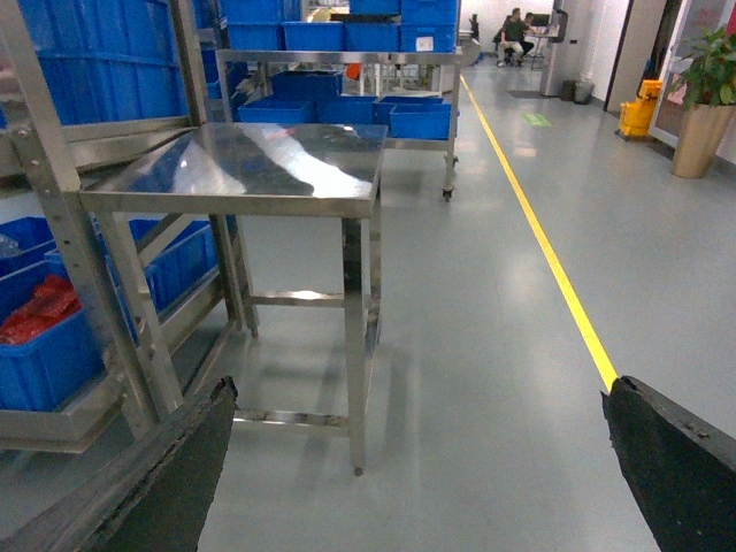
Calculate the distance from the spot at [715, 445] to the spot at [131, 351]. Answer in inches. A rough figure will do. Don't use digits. Forty-four inches.
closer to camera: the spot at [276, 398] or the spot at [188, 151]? The spot at [188, 151].
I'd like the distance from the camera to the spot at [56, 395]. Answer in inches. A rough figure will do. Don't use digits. Thirty-eight inches.
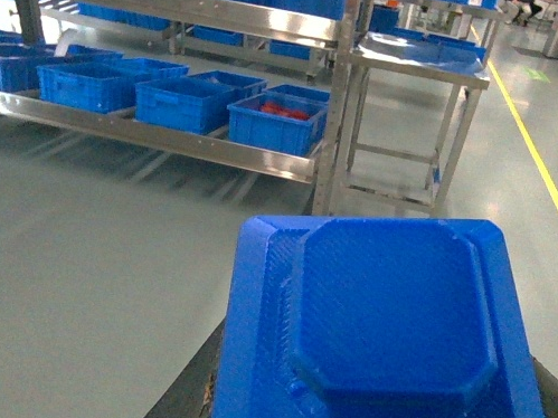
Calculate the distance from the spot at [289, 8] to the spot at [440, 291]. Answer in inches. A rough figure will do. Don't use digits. Eighty-six inches.
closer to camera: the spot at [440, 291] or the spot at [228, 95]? The spot at [440, 291].
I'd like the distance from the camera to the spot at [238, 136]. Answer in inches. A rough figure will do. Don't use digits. Seventy-six inches.
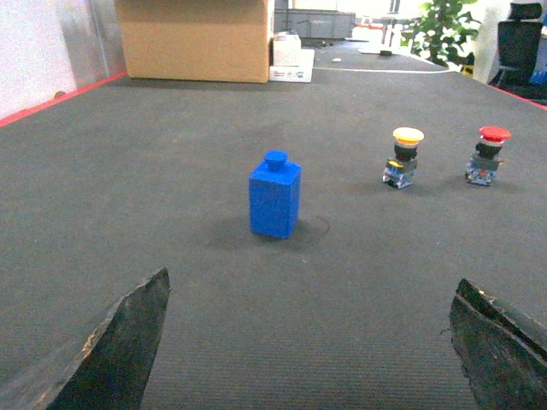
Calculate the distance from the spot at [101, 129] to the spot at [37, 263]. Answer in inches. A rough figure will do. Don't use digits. Seventeen inches.
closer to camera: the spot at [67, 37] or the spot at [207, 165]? The spot at [207, 165].
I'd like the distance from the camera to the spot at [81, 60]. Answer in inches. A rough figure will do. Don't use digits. Forty-one inches.
